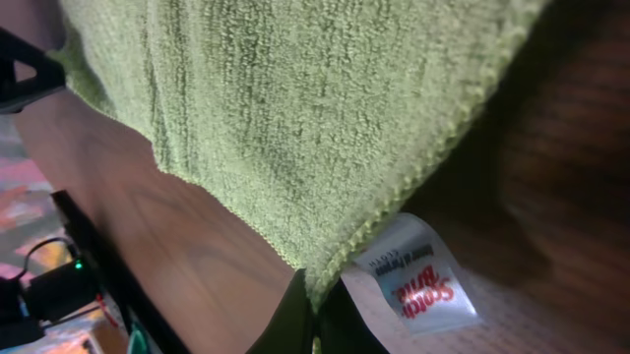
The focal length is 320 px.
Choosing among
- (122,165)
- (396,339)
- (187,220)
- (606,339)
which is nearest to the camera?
(606,339)

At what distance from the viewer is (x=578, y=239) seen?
63 mm

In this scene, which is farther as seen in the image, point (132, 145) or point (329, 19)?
point (132, 145)

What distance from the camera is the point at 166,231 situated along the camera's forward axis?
0.235 meters

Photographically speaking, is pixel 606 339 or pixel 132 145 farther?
pixel 132 145

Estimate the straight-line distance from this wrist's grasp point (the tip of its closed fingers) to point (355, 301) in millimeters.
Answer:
29

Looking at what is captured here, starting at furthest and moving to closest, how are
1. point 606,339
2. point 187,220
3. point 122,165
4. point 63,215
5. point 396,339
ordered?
point 63,215, point 122,165, point 187,220, point 396,339, point 606,339

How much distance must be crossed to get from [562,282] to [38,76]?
0.296m

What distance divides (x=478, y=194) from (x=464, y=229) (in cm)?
1.1

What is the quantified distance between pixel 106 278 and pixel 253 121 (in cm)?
38.5

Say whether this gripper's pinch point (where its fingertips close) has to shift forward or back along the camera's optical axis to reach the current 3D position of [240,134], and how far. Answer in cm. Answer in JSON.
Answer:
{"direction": "forward", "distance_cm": 2.4}

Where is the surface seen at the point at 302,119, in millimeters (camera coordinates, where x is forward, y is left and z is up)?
(100, 3, 17)

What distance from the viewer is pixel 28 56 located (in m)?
0.212

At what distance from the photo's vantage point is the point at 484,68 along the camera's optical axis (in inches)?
2.48

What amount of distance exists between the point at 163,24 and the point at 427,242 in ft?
0.434

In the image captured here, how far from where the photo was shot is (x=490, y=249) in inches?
3.00

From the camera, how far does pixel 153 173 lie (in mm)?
214

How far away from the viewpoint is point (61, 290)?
0.394 m

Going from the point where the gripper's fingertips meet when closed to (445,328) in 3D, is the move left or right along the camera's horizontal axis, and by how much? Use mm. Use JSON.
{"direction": "right", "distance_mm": 38}

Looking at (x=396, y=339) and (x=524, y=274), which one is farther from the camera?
(x=396, y=339)

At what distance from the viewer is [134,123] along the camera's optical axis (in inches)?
7.73

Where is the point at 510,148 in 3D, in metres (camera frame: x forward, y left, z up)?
(0.066, -0.041, 0.006)

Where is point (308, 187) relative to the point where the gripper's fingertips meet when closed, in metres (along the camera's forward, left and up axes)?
(0.011, 0.001, 0.031)

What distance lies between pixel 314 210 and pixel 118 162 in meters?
0.222

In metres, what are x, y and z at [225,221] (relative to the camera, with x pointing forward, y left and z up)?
(0.166, 0.045, -0.024)

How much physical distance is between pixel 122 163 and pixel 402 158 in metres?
0.244

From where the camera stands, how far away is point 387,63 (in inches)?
3.00
